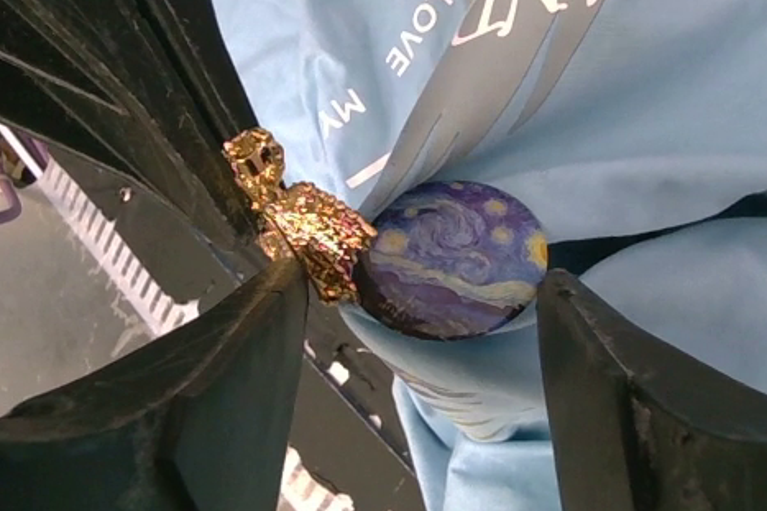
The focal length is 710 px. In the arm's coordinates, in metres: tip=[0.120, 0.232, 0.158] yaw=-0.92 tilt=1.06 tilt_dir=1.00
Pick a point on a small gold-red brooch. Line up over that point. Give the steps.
Small gold-red brooch: pixel (301, 220)
Where the gripper would land: (420, 277)
Gap right in the picture: about -0.015 m
Gap up in the picture: about 0.012 m
Picture right, in the arm's axes = (cos(yaw), sin(yaw)) = (cos(-0.92), sin(-0.92)) = (0.606, -0.796)
Picture up, in the arm's axes = (-sin(yaw), cos(yaw)) = (0.796, 0.606)
Move = gap right * picture right + gap up * picture up = -0.015 * (0.606, -0.796) + 0.012 * (0.796, 0.606) = (0.000, 0.019) m
Target = tip + move = (0.120, 0.232) + (0.000, 0.019) = (0.120, 0.251) m
Length of the move = sqrt(0.000^2 + 0.019^2) = 0.019 m
Lined up before the move (within 0.02 m)? 0.019 < 0.02, so yes
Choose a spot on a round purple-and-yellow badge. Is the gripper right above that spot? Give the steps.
Round purple-and-yellow badge: pixel (450, 258)
Where the gripper would land: (420, 277)
Gap right in the picture: about 0.004 m
Gap up in the picture: about 0.004 m
Picture right, in the arm's axes = (cos(yaw), sin(yaw)) = (cos(-0.92), sin(-0.92)) = (0.606, -0.796)
Picture up, in the arm's axes = (-sin(yaw), cos(yaw)) = (0.796, 0.606)
Move = gap right * picture right + gap up * picture up = 0.004 * (0.606, -0.796) + 0.004 * (0.796, 0.606) = (0.006, -0.001) m
Target = tip + move = (0.120, 0.232) + (0.006, -0.001) = (0.126, 0.231) m
Length of the move = sqrt(0.006^2 + (-0.001)^2) = 0.006 m
Lined up (within 0.02 m)? 0.006 < 0.02, so yes
